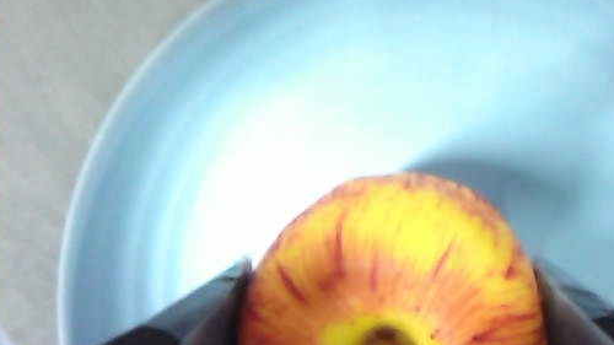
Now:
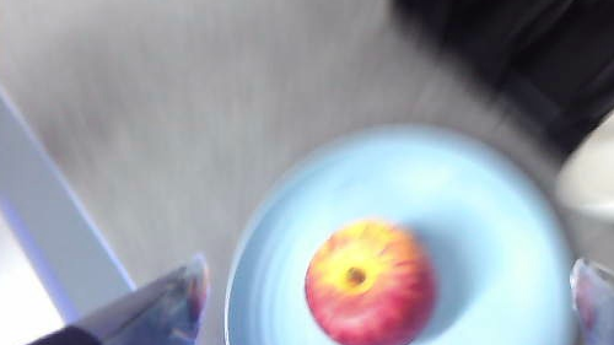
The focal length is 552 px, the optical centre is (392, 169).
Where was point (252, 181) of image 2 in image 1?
[125, 47]
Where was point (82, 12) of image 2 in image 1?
out of view
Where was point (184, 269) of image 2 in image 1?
moved
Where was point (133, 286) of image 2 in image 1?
out of view
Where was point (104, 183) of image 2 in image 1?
out of view
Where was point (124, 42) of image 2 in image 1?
out of view
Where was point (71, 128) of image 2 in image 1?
out of view
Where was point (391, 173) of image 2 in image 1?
[411, 44]
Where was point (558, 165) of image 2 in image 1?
out of view
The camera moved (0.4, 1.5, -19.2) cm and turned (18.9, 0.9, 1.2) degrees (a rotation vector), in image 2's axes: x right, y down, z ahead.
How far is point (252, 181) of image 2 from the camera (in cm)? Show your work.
Same point in image 1: (125, 47)
Lens distortion: small
Without the rotation = (125, 47) rotated by (-18.9, -0.9, -1.2) degrees = (118, 237)
Parallax in x = 118 - 252 = -134 px
Pixels from centre = 118 - 392 = -274 px
Depth = (focal length × move right - pixels from centre × move ahead) / parallax = (552 × 0.4 - (-274) × (-19.2)) / (-134) = (220.8 - 5260.8) / (-134) = -5040 / (-134) = 37.6 cm
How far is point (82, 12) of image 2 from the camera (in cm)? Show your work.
Same point in image 1: out of view, so can't triangulate
Depth by eye ≈ 45.3 cm
